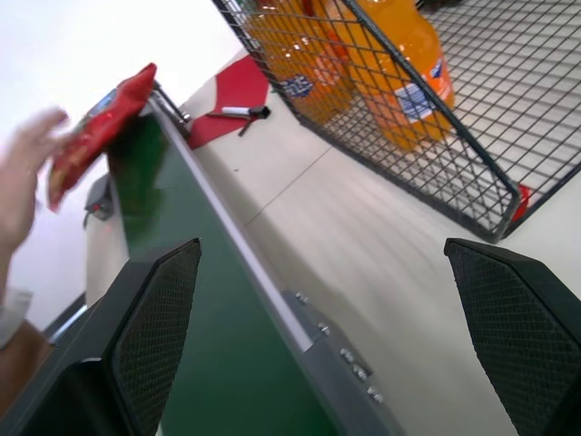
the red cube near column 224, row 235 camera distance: not in the image
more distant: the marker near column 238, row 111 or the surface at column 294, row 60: the marker near column 238, row 111
